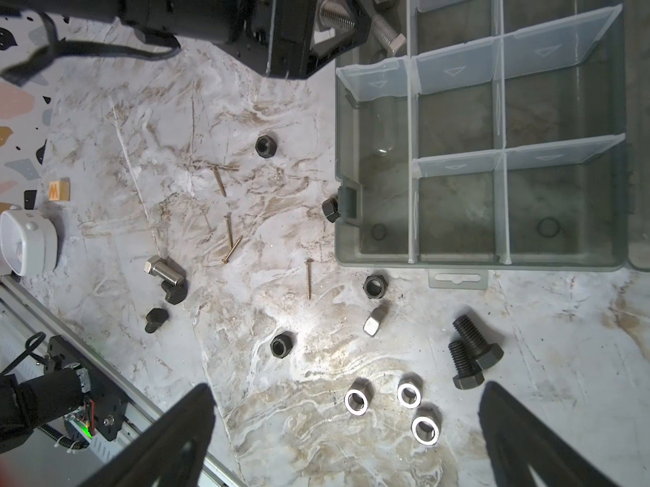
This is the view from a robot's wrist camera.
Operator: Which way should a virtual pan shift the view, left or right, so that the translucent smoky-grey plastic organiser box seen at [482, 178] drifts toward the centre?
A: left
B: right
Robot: B
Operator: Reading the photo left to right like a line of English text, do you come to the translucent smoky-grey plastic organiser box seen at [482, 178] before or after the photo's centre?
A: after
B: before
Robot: A
